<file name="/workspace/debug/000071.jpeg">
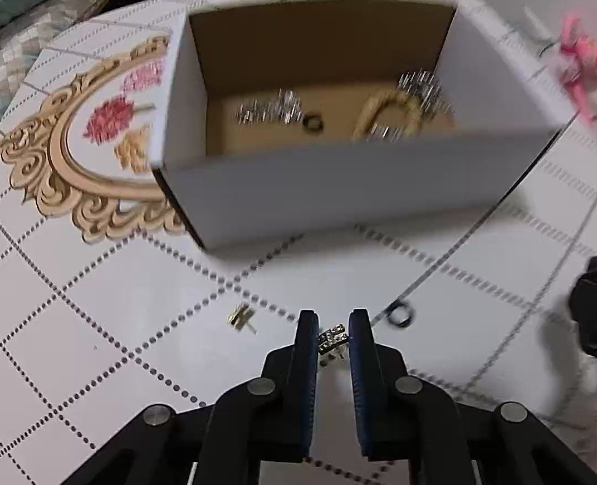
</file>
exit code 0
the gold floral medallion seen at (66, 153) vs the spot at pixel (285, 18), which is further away the gold floral medallion seen at (66, 153)
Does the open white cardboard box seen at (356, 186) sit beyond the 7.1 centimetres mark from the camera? yes
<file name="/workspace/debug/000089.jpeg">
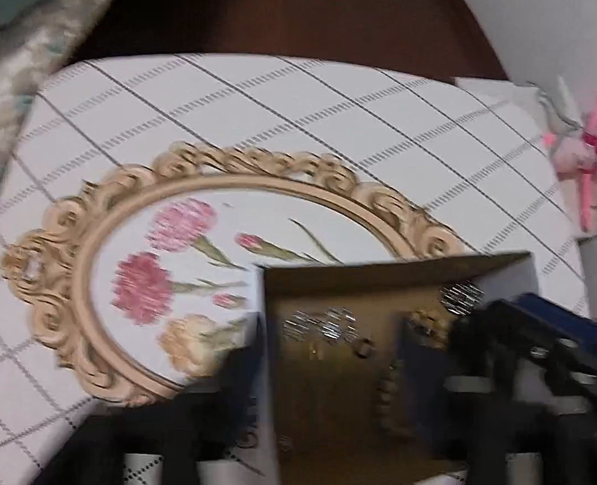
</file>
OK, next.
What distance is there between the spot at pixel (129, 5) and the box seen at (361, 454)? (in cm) Roughly 131.9 centimetres in a straight line.
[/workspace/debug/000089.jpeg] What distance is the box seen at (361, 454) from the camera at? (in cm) I'd estimate 19.0 centimetres.
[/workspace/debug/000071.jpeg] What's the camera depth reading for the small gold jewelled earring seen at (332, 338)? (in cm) Depth: 14.8 centimetres.
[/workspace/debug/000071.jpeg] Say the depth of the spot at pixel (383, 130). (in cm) It's about 19.9 centimetres away.
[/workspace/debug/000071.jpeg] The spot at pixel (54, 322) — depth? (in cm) It's roughly 15.3 centimetres from the lens.
